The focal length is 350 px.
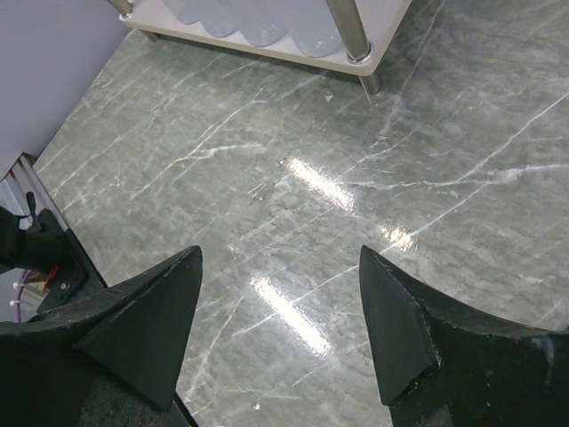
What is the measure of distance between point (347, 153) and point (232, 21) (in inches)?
8.80

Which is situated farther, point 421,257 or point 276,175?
point 276,175

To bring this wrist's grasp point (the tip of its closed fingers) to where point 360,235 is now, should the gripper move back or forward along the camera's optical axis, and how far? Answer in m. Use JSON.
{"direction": "forward", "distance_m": 0.244}

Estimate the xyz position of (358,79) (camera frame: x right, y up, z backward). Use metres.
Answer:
(0.088, 0.170, -0.451)

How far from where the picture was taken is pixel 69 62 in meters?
0.712

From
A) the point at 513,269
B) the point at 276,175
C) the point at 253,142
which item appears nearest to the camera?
the point at 513,269

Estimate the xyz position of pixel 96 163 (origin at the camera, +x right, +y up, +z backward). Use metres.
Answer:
(-0.357, 0.089, -0.637)

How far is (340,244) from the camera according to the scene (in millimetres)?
399

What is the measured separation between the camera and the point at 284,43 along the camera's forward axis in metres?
0.434

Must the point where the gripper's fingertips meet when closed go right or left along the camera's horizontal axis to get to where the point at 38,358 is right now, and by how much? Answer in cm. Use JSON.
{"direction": "left", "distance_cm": 3.5}

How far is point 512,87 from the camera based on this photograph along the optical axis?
0.369m

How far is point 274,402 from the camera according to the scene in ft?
1.249

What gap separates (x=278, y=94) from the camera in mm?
499

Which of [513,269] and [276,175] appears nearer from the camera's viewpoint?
[513,269]

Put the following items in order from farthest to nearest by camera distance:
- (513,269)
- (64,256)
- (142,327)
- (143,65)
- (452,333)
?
(143,65) > (64,256) > (513,269) > (142,327) > (452,333)

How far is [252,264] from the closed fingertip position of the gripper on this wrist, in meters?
0.298

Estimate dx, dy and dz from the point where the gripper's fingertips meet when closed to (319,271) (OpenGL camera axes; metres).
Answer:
(0.038, -0.050, -0.252)

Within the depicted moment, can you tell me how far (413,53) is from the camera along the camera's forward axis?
428mm

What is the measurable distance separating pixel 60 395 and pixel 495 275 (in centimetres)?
35.5

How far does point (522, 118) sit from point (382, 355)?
35.4 centimetres

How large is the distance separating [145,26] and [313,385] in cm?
60.4

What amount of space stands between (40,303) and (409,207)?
610mm

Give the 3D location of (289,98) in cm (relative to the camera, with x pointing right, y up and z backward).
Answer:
(-0.2, 15.8, -49.0)

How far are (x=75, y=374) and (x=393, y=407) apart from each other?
79 mm

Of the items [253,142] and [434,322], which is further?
[253,142]

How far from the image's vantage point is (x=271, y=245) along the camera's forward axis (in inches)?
17.17

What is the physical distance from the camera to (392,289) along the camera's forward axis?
97 mm
